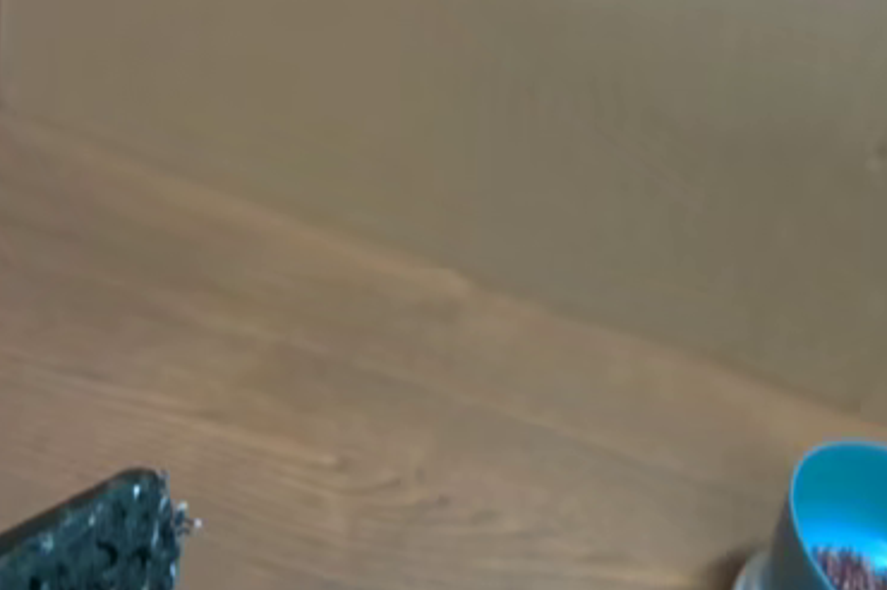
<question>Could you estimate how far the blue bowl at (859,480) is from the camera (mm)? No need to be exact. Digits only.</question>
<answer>477</answer>
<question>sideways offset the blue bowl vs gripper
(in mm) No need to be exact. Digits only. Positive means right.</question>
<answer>186</answer>
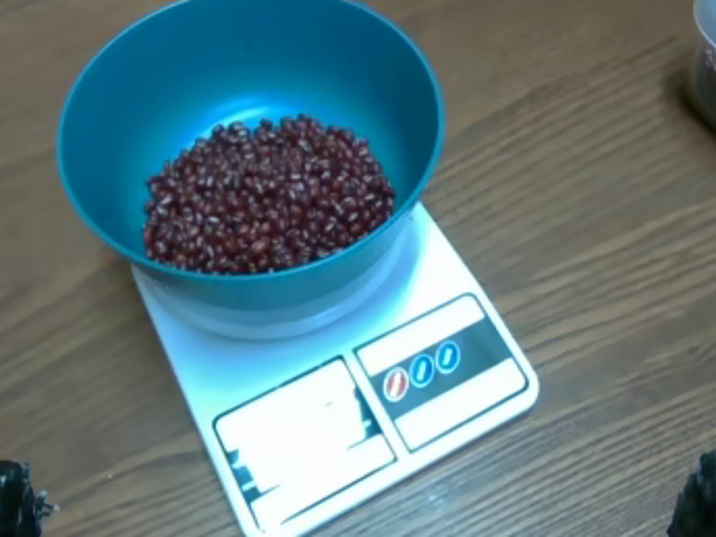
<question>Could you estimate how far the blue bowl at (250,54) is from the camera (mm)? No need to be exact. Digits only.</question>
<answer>357</answer>
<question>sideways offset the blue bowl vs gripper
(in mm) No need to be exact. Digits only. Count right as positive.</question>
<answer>-61</answer>
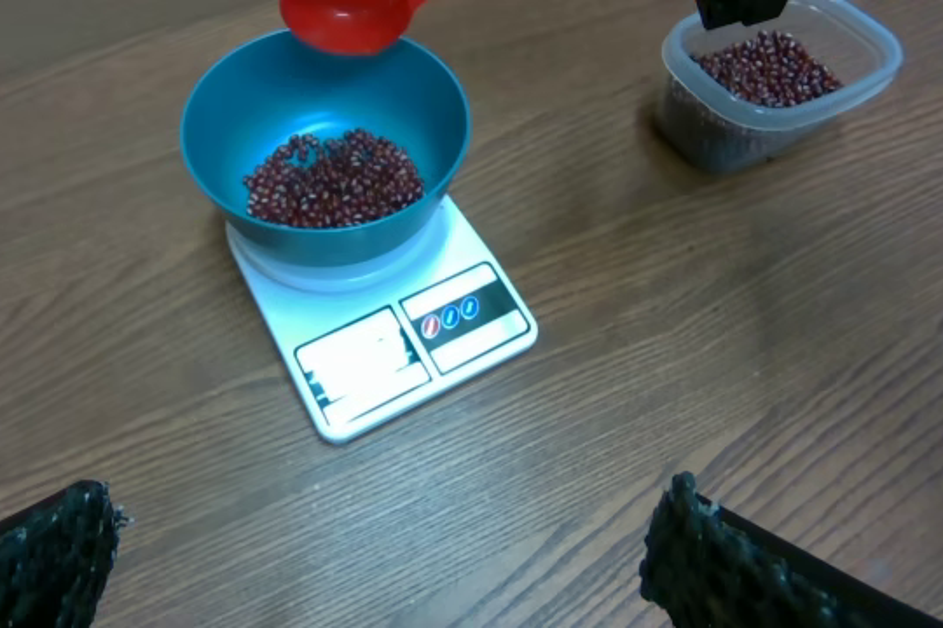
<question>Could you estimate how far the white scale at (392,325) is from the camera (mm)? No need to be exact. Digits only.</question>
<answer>356</answer>
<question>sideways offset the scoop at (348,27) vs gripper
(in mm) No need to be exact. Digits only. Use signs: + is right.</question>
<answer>-22</answer>
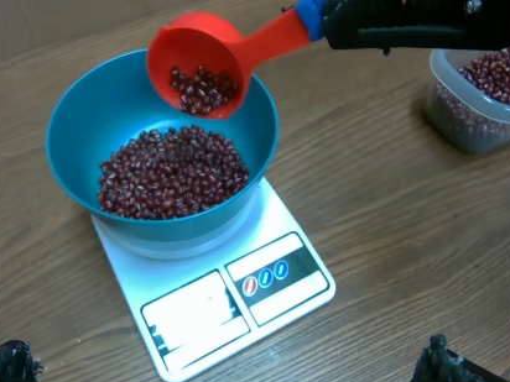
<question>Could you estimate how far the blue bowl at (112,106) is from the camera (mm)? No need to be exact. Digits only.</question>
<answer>344</answer>
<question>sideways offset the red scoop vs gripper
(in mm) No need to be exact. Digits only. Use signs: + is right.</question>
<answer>-17</answer>
